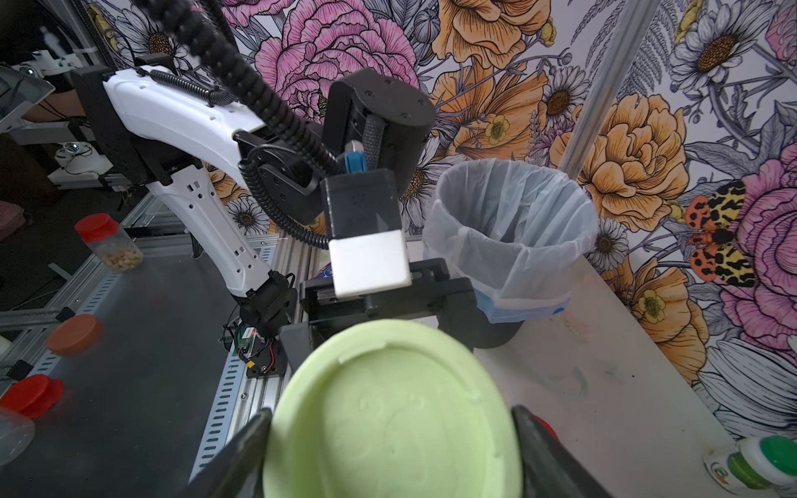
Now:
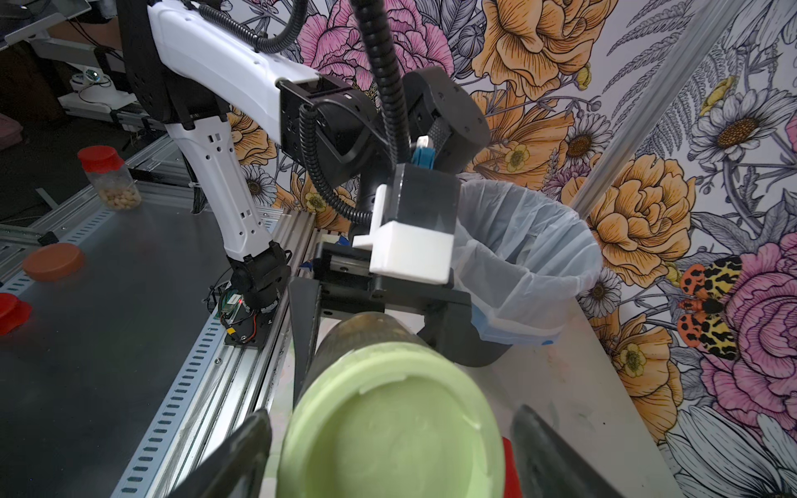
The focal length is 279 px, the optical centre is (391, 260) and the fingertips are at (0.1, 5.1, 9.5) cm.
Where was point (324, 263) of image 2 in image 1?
[311, 301]
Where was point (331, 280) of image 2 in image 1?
[328, 314]
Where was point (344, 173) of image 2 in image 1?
[313, 202]
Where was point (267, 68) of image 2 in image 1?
[223, 122]
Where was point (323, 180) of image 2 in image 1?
[283, 216]
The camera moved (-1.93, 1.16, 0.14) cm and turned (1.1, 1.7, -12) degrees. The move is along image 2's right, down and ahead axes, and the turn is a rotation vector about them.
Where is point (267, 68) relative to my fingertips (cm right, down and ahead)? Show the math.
In image 1: (223, 122)
Lens distortion: small, but non-square pixels can throw off triangulation
Depth by eye: about 23.5 cm
Right of the camera: about -10.4 cm
Down from the camera: about -15.1 cm
From the fingertips = (right, down, depth) - fingertips = (-10.4, -15.1, 23.5) - (0.1, 5.1, 9.5) = (-10.5, -20.2, 14.0) cm
Would the fingertips close on that exact spot? no
